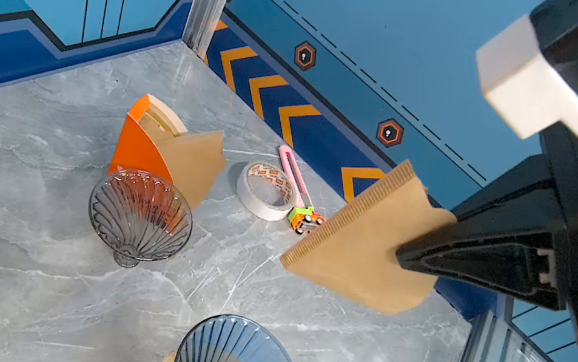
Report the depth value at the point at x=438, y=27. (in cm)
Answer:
67.1
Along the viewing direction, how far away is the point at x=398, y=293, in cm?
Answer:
28.4
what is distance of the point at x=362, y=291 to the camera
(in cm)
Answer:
28.2
